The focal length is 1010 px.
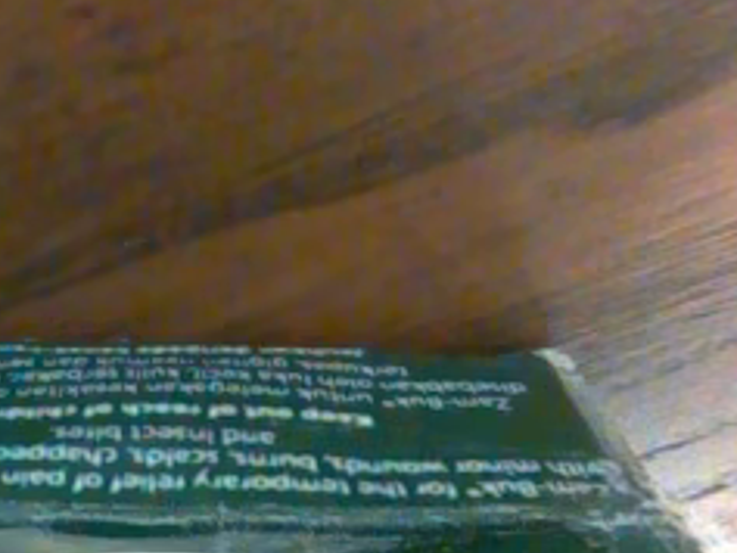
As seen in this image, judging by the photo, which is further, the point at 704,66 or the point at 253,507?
the point at 704,66

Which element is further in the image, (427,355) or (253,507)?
(427,355)

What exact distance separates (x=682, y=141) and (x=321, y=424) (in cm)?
3.5

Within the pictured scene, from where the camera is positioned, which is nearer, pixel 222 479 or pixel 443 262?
pixel 222 479

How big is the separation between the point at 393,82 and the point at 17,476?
0.04m

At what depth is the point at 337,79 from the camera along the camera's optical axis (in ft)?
0.25

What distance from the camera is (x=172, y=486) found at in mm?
60

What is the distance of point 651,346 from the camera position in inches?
3.50

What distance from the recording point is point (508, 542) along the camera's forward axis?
2.50 inches

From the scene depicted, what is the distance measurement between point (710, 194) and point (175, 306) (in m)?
0.04

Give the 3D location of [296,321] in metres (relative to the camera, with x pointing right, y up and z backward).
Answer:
(-0.006, -0.004, -0.082)

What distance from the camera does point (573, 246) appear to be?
8.4 cm

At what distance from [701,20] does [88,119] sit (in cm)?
4.4

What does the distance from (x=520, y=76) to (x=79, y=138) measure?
0.106 feet

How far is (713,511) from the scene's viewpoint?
9.6 cm

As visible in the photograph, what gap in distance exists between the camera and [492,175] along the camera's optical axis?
81 millimetres

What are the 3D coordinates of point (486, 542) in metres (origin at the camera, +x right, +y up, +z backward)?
(0.007, -0.016, -0.063)

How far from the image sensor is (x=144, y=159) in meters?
0.07

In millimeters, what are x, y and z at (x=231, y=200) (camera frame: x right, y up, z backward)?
(-11, 6, -77)

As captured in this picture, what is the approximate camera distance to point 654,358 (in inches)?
3.52

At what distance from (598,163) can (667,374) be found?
2.0 cm
